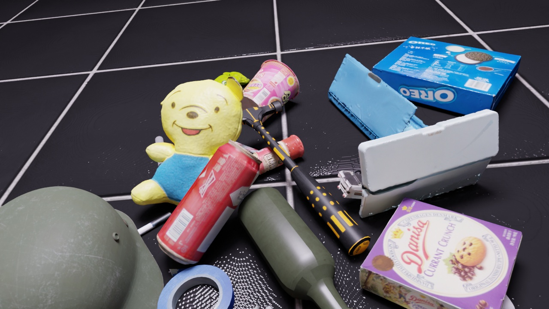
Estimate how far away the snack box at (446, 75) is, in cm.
81.1
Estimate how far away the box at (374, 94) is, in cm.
72.3
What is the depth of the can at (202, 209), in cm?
53.3
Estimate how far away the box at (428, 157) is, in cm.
54.3
